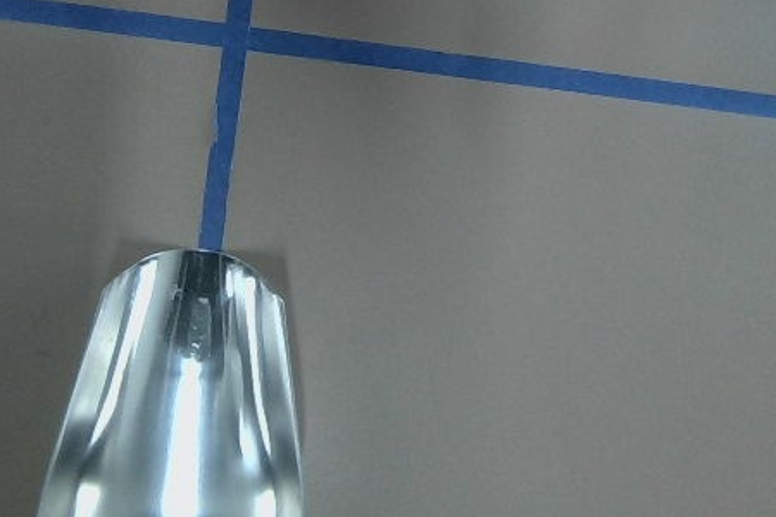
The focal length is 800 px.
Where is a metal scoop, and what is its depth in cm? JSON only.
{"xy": [175, 467], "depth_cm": 30.5}
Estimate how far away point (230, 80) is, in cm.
33.0
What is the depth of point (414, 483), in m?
0.34
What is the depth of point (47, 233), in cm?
32.5
